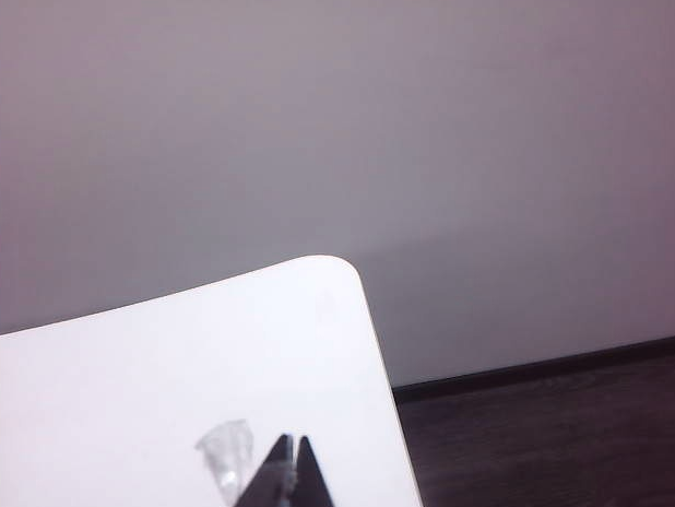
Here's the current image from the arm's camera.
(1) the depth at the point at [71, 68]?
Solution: around 66.5 centimetres
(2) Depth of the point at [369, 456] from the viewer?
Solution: around 31.5 centimetres
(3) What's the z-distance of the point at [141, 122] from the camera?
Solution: around 71.6 centimetres
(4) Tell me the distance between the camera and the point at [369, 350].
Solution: around 38.5 centimetres
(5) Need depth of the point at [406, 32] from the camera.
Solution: around 66.1 centimetres
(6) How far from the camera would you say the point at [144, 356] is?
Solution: around 41.9 centimetres
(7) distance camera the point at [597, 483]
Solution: around 101.4 centimetres
